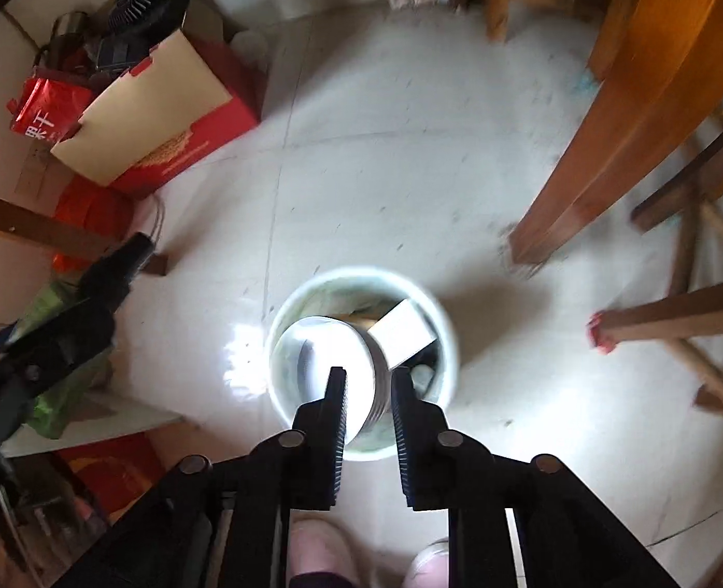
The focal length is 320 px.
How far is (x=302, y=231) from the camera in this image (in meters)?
0.49

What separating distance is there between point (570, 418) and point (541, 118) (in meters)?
0.50

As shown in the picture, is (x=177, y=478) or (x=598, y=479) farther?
(x=598, y=479)

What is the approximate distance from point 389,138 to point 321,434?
1.640 feet

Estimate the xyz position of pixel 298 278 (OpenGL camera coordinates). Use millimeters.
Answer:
(-96, 24, -485)

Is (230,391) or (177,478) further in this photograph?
(230,391)

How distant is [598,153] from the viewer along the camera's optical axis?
143mm

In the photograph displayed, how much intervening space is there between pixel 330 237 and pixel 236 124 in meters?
0.30

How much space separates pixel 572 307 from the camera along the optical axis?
15.68 inches

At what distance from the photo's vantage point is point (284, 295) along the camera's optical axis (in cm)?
48.7

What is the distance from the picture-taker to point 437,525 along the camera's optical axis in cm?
39.2

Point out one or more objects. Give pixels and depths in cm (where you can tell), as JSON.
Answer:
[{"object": "white box", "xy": [402, 332], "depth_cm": 32.9}, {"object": "white ribbed cup", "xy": [330, 356]}]

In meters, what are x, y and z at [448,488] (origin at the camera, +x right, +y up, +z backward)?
(0.023, -0.051, -0.071)

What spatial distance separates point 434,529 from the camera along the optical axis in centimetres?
39.1

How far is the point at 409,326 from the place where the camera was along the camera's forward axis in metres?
0.33

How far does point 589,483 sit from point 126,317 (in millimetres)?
947

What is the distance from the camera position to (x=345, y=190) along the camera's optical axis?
0.49 m

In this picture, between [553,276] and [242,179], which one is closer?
[553,276]
